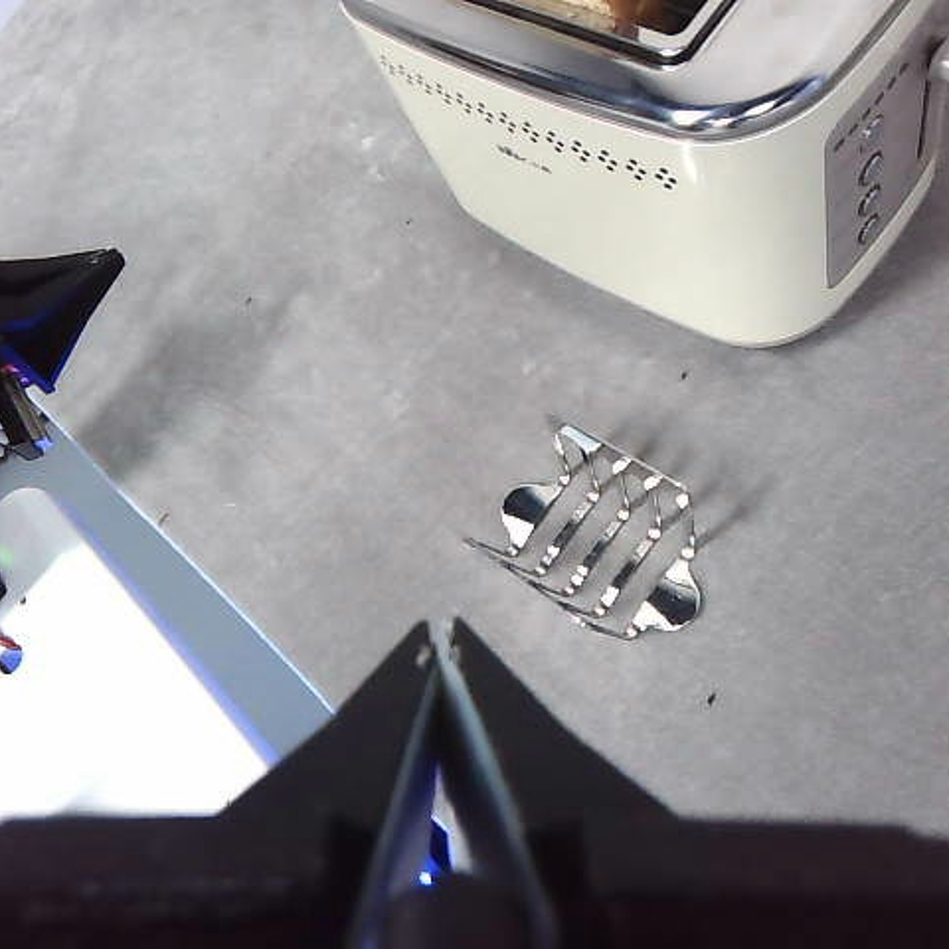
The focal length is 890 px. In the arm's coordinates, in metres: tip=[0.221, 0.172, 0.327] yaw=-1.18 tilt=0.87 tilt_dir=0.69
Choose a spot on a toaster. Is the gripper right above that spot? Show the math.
Toaster: at (716, 159)
Where the gripper would land: (671, 838)
Gap right in the picture ~ 0.052 m
Gap up in the picture ~ 0.209 m
Picture right, in the arm's axes = (cos(yaw), sin(yaw)) = (cos(-1.18), sin(-1.18)) = (0.381, -0.925)
Picture up, in the arm's axes = (-sin(yaw), cos(yaw)) = (0.925, 0.381)
Move = gap right * picture right + gap up * picture up = 0.052 * (0.381, -0.925) + 0.209 * (0.925, 0.381) = (0.213, 0.032) m
New position = tip + move = (0.221, 0.172) + (0.213, 0.032) = (0.434, 0.204) m
Distance to move = sqrt(0.213**2 + 0.032**2) = 0.215 m
Lined up (within 0.02 m)? 0.215 >= 0.02, so no
